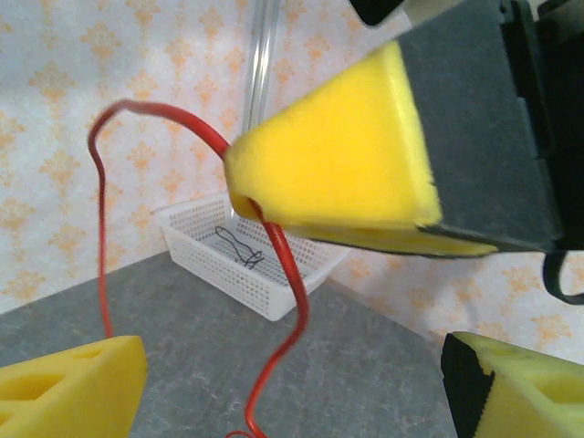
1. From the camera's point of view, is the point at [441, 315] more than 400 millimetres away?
Yes.
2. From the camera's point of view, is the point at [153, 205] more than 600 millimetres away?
Yes.
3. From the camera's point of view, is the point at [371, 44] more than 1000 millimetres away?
No.
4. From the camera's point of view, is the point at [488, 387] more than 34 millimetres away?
Yes.
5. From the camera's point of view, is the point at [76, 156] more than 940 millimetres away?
No.
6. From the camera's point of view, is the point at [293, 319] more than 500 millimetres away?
Yes.
